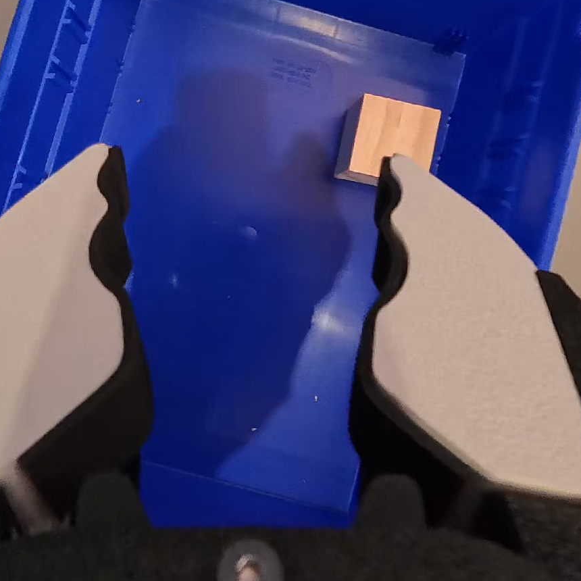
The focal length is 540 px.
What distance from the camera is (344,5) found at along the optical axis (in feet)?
0.884

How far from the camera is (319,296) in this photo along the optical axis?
303mm

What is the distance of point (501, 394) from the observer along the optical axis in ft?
0.246

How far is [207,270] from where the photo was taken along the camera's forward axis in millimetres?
294

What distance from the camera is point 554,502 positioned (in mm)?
66

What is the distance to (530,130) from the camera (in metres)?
0.227

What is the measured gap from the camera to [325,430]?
0.314 m
